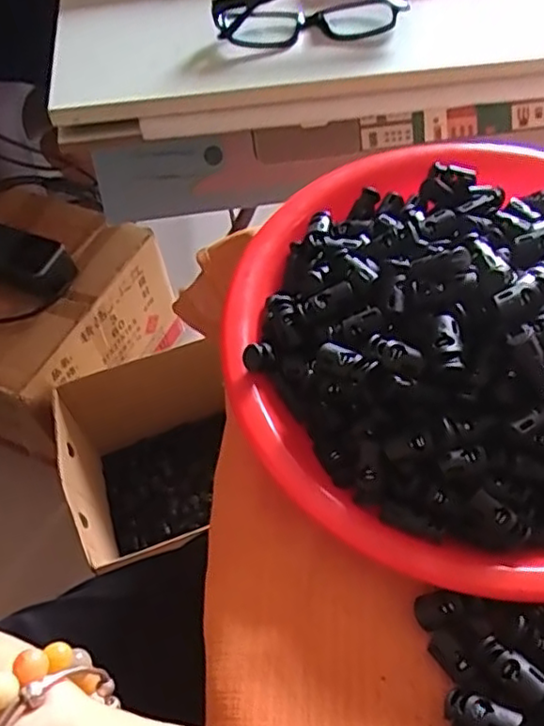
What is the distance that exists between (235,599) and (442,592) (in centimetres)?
8.7

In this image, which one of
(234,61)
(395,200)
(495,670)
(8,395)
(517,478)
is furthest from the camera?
(8,395)

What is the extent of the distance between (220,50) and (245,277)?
0.755 ft

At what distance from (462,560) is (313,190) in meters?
0.223

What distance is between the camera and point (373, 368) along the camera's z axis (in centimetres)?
27.0

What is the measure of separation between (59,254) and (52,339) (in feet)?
0.350

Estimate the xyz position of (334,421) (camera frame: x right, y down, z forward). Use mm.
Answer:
(28, 27, 284)

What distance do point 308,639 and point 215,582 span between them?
50 millimetres

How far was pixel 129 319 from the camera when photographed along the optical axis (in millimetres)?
839

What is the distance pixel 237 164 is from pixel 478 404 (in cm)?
37.3

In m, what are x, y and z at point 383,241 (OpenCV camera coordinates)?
(0.056, -0.060, 0.321)

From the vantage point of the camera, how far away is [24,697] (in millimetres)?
175

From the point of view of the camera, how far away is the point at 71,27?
0.530m

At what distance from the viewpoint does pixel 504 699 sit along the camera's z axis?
22.3 centimetres

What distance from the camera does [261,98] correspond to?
0.447 metres

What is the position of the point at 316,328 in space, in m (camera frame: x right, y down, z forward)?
(0.021, -0.016, 0.300)

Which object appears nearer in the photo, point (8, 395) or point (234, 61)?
point (234, 61)

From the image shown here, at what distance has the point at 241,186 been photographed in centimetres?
58.1

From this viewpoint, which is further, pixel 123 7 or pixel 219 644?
pixel 123 7

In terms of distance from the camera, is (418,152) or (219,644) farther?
(418,152)

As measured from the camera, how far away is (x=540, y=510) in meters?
0.255

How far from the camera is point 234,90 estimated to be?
44.6cm

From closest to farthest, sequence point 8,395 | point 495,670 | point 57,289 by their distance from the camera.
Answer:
1. point 495,670
2. point 8,395
3. point 57,289
